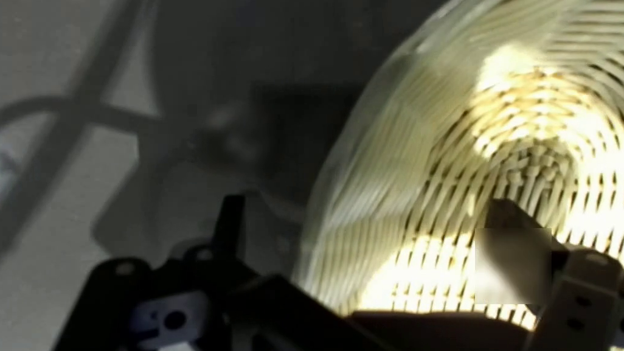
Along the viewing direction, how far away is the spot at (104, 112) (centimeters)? 16.6
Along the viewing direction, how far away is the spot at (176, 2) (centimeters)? 15.3
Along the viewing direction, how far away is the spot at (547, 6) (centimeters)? 14.2
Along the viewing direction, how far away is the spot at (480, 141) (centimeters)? 17.3
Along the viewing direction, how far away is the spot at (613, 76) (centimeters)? 16.5
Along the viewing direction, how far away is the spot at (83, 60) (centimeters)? 15.9
